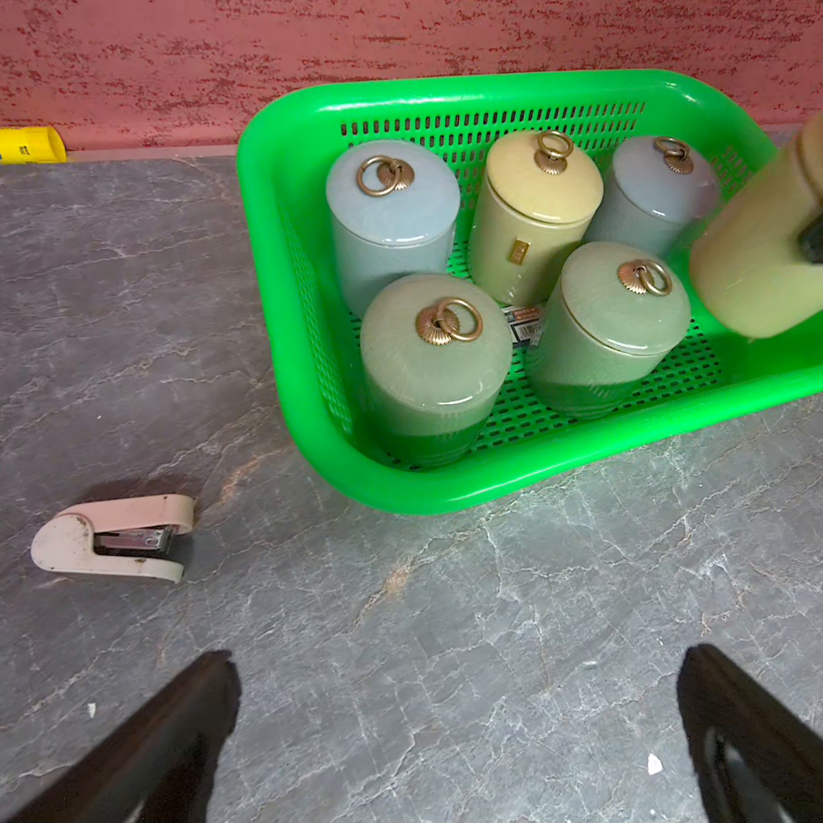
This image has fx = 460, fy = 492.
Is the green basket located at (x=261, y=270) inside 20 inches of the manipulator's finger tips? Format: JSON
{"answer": true}
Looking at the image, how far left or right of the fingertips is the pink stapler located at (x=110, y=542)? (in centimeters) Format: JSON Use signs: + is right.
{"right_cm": -17.8}
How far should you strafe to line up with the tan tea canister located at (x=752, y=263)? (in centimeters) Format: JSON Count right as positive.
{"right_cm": 16.0}
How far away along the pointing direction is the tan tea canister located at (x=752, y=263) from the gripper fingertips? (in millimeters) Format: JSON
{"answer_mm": 195}
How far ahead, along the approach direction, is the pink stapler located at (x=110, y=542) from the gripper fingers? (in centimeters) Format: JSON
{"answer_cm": 12.1}
